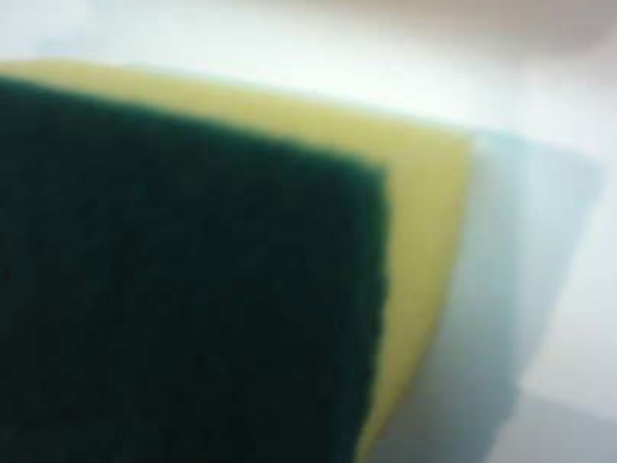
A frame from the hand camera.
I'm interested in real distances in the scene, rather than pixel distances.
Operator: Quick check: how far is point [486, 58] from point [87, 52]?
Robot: The estimated distance from point [87, 52] to point [486, 58] is 7.1 cm.
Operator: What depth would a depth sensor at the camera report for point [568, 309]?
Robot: Point [568, 309] lies at roughly 8.4 cm from the camera.
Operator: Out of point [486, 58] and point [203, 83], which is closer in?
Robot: Weighing point [486, 58] against point [203, 83] for camera distance, the nearer is point [486, 58].
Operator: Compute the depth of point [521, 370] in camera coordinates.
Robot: Relative to the camera, point [521, 370] sits at a depth of 8.8 cm.
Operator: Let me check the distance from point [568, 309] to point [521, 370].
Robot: The distance separating point [568, 309] and point [521, 370] is roughly 1.0 cm.
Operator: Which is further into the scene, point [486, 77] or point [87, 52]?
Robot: Of point [486, 77] and point [87, 52], the one farther from the camera is point [87, 52].
